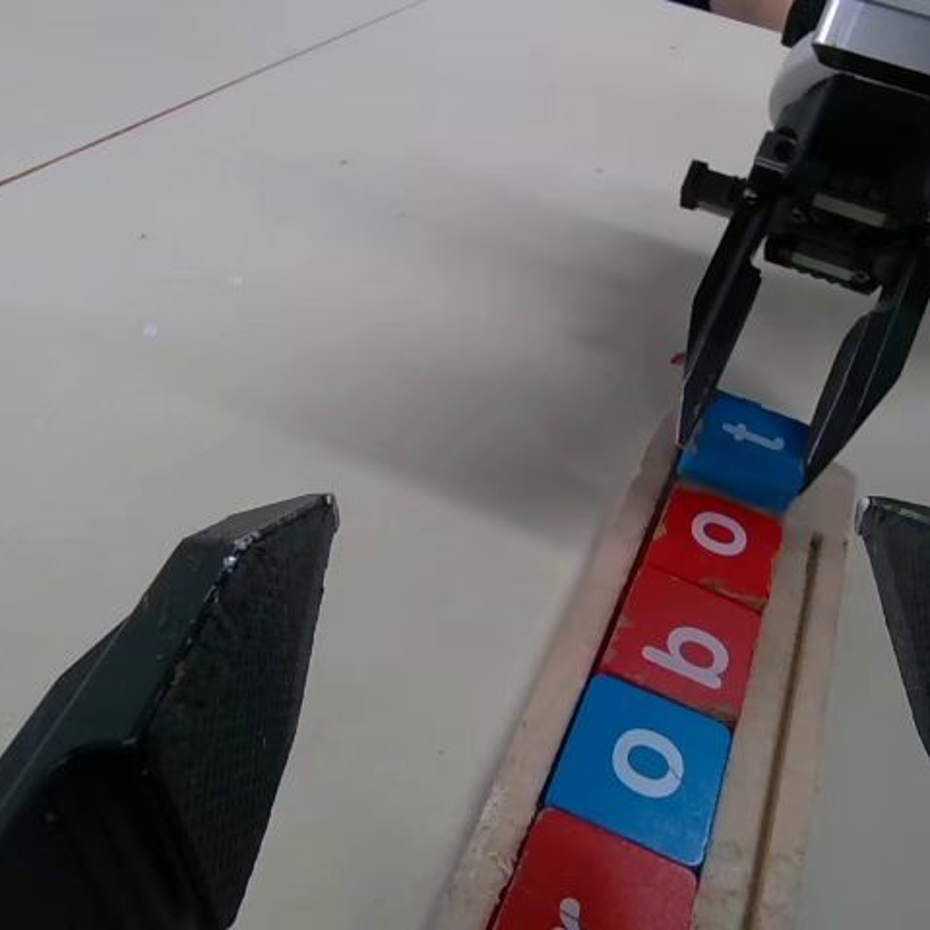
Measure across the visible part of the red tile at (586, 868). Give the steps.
Actual size ≈ 3.1 cm
Endpoints: (518, 868), (688, 868)
Size in the image = 688 - 518 = 170 px
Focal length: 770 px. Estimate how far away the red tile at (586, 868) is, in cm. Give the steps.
Depth = focal length · actual size / size in the image = 770 · 3.1 / 170 = 14.0 cm
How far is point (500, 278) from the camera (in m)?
0.280
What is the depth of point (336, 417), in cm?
21.7
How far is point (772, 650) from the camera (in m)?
0.182
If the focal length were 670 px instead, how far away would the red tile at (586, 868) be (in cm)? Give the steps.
Depth = focal length · actual size / size in the image = 670 · 3.1 / 170 = 12.2 cm
